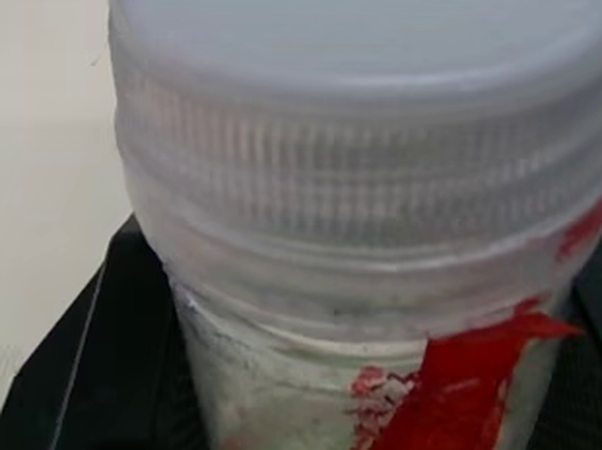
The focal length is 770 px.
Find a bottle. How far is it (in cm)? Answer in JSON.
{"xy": [317, 243], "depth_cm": 5.0}
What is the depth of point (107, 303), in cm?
6.5
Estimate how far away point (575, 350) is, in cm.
6.2
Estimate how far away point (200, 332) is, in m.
0.061
